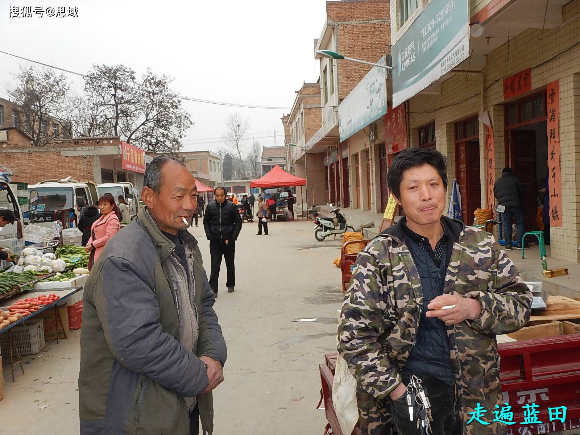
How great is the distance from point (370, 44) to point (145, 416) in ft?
76.4

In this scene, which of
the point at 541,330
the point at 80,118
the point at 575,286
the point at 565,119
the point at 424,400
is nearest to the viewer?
the point at 424,400

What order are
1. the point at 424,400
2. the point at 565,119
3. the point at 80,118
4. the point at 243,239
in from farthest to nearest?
the point at 80,118, the point at 243,239, the point at 565,119, the point at 424,400

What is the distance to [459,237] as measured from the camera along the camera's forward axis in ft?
6.85

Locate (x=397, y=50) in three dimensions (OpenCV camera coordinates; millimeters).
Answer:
(2526, -3937, 11625)

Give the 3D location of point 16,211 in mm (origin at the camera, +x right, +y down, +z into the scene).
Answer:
(-5460, -112, 9828)

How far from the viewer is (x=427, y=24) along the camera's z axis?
9141 mm

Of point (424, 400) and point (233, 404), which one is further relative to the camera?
point (233, 404)

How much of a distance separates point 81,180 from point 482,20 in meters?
22.8

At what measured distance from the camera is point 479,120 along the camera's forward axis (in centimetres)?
1027

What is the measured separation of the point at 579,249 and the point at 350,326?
22.3ft

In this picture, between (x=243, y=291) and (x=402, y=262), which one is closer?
(x=402, y=262)

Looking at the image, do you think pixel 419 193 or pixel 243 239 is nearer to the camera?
pixel 419 193

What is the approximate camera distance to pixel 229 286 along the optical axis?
8992mm

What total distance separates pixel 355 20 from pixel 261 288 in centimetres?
1741

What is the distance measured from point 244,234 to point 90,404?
64.5 ft

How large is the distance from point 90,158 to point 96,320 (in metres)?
25.6

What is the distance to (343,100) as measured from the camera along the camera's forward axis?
1953 centimetres

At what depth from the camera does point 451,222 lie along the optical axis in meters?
2.16

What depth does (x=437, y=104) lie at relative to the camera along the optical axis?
43.7 ft

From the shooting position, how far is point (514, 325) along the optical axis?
6.50 ft

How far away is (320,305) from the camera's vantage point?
7.71 metres

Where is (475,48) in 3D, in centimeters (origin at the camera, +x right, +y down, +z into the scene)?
(351, -321, 934)
